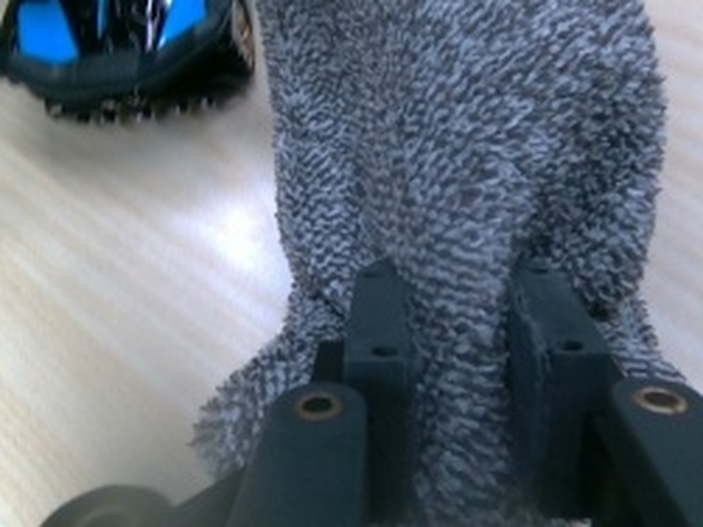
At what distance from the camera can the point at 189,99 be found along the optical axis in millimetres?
181

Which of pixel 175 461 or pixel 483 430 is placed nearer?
pixel 483 430

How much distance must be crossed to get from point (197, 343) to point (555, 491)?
11.3cm

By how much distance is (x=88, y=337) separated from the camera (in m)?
0.165

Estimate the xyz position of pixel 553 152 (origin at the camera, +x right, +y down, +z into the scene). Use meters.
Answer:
(0.026, -0.014, 0.077)

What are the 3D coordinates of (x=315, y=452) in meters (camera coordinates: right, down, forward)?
(-0.003, 0.017, 0.055)

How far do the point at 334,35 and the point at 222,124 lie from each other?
0.094 metres

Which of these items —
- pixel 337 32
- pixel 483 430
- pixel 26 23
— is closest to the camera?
pixel 483 430

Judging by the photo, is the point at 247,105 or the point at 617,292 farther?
the point at 247,105

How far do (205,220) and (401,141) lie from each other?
0.104 m

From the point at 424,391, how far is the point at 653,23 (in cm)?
16.6

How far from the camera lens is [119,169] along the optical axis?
18.4cm

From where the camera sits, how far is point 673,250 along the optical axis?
0.156 metres

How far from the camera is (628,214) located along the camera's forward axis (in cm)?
8.2

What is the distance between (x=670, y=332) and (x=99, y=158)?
167 mm

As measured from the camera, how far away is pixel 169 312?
0.165 metres

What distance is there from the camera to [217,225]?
0.174 metres

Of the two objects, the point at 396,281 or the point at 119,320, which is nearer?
the point at 396,281

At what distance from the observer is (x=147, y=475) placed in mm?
149

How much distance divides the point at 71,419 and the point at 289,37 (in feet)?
0.362

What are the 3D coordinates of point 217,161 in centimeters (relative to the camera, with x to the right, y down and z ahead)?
(-3.9, -3.0, 18.2)

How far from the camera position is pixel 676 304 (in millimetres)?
151

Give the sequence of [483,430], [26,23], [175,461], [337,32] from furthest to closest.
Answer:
[26,23] > [175,461] > [337,32] > [483,430]
